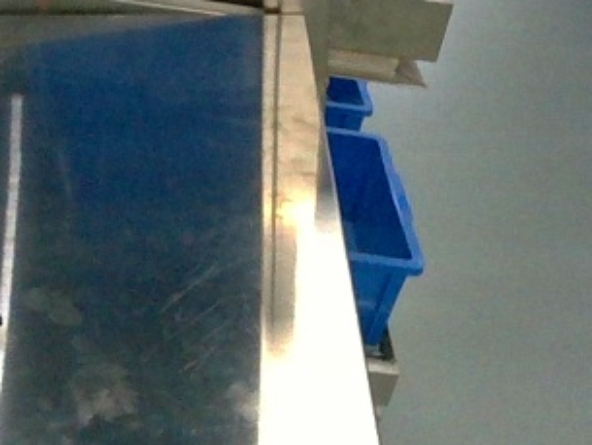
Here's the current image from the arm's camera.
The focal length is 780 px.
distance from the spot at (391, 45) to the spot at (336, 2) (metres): 0.075
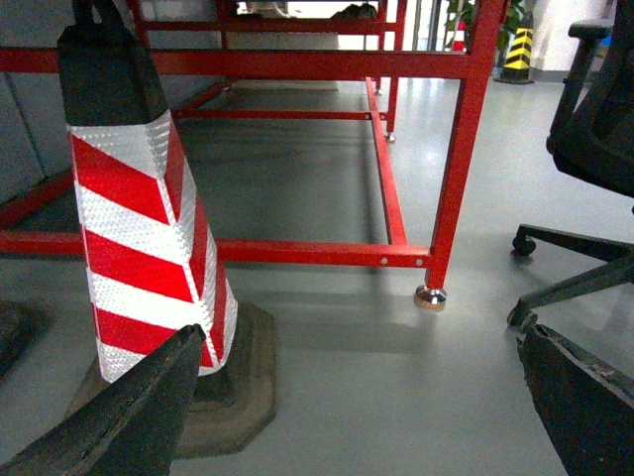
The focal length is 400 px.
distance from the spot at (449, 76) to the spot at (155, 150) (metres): 0.508
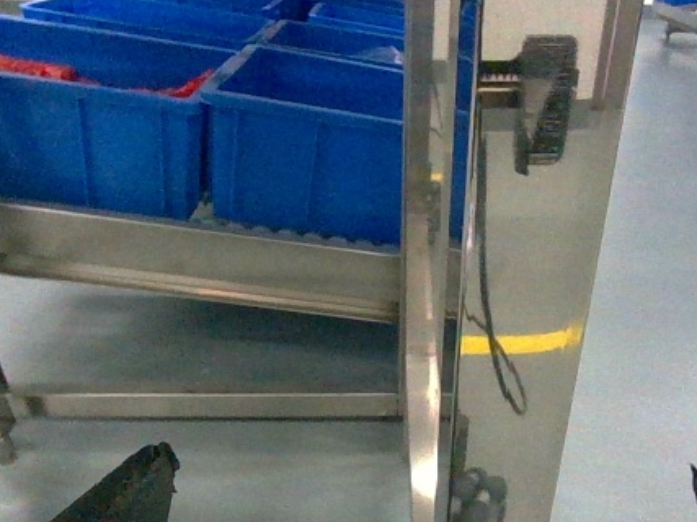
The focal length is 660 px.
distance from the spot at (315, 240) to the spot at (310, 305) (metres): 0.090
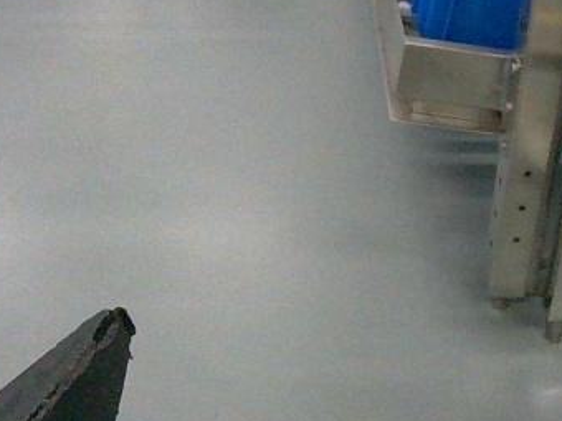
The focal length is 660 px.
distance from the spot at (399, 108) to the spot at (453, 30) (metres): 0.115
